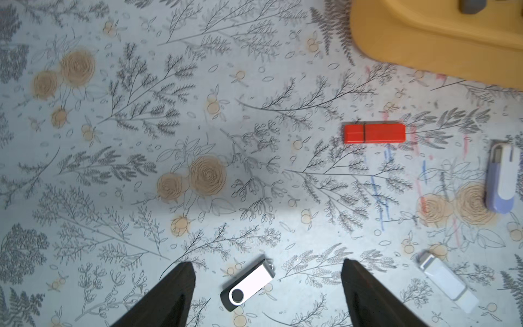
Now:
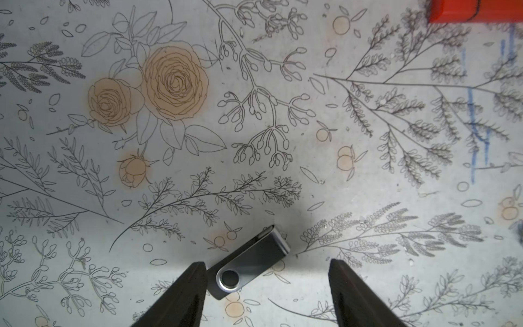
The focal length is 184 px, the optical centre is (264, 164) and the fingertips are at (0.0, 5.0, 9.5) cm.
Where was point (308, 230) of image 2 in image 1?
[286, 262]
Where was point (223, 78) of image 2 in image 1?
[234, 172]
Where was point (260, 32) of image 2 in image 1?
[254, 148]
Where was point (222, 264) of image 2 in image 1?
[232, 286]
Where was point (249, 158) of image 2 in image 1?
[249, 217]
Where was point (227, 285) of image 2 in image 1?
[235, 300]
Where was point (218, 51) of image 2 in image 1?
[232, 158]
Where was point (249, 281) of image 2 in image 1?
[249, 297]
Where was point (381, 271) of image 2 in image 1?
[335, 289]
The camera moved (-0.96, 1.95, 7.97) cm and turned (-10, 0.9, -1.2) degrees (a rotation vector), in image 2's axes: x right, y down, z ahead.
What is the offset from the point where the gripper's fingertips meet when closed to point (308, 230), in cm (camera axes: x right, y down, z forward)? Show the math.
In image 1: (286, 262)
Lens distortion: small
Without the rotation = (286, 262) rotated by (10, -0.9, 1.2) degrees = (280, 224)
Shift in x = 280 − 308 = -28 px
Pixels from centre = 280 − 264 = 16 px
Depth = (focal length × move right − pixels from centre × move ahead) ÷ shift = (184 × (-0.96) − 16 × 7.97) ÷ (-28) = (-176.64 − 127.52) ÷ (-28) = -304.16 ÷ (-28) = 10.9 cm
Right of the camera ≈ 2.6 cm
Down from the camera ≈ 3.7 cm
Offset = (right, down, depth) − fingertips = (2.6, 3.7, 10.9) − (0.0, 5.0, 9.5) = (2.6, -1.3, 1.4) cm
If I closed now, would that point be between the fingertips? no
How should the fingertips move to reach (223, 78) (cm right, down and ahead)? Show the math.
In image 1: (234, 172)
Lens distortion: small, but non-square pixels can throw off triangulation
Depth by eye ≈ 10.3 cm
Right of the camera ≈ -2.3 cm
Down from the camera ≈ -4.5 cm
Offset = (right, down, depth) − fingertips = (-2.3, -4.5, 10.3) − (0.0, 5.0, 9.5) = (-2.3, -9.5, 0.8) cm
If I closed now, would that point be between the fingertips? no
